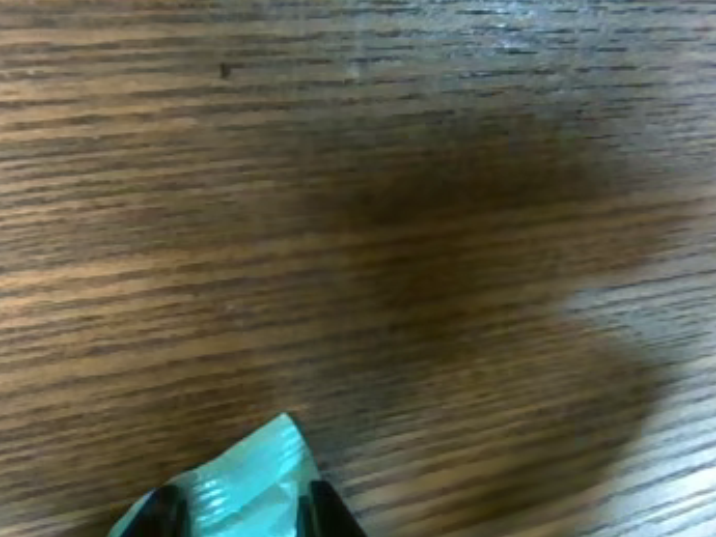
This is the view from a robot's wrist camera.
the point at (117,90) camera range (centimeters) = 7
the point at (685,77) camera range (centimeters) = 10
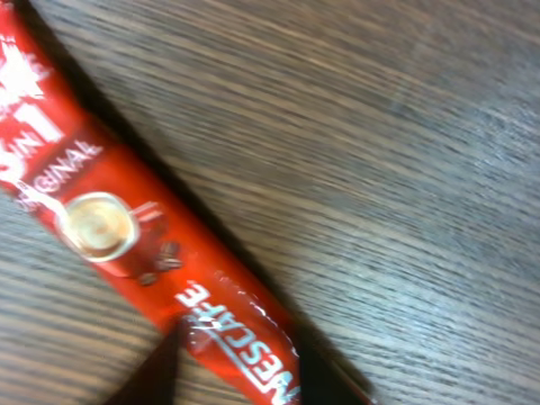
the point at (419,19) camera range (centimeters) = 7
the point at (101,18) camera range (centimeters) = 7
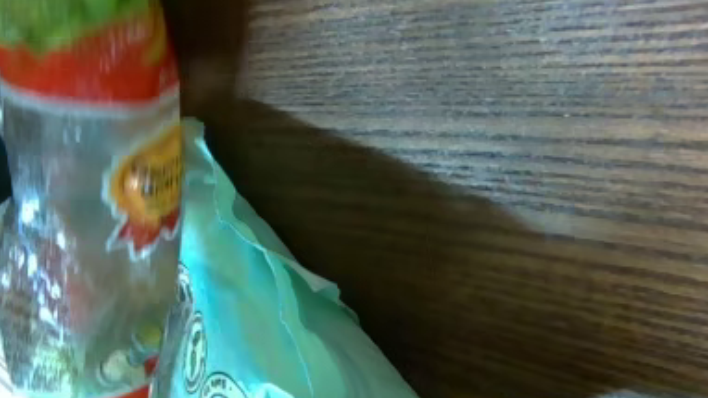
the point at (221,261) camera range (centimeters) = 11
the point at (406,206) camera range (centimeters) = 9
